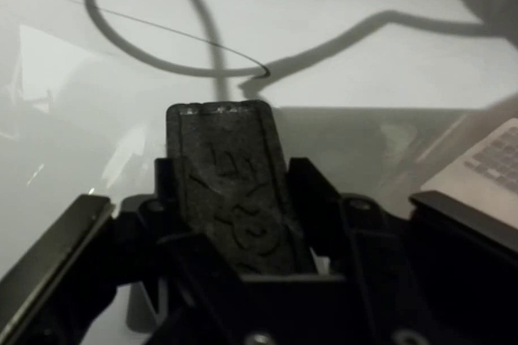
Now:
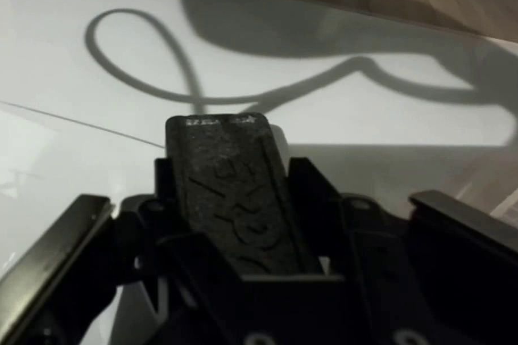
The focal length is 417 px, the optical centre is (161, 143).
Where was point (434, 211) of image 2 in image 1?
on the gripper
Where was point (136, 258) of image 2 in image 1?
on the gripper
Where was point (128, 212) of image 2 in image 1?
on the gripper
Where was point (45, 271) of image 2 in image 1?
on the gripper
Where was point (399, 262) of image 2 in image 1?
on the gripper
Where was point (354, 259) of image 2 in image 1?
on the gripper
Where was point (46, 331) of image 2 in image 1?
on the gripper
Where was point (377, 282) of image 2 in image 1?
on the gripper
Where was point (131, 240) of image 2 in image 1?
on the gripper
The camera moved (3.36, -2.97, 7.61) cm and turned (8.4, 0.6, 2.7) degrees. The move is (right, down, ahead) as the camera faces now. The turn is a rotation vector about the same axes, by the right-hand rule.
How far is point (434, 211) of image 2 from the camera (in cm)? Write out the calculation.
Same point in image 1: it moves with the camera, so can't triangulate
Depth by eye ≈ 11.8 cm
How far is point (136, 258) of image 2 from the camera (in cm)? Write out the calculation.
Same point in image 1: it moves with the camera, so can't triangulate
Depth by eye ≈ 11.9 cm
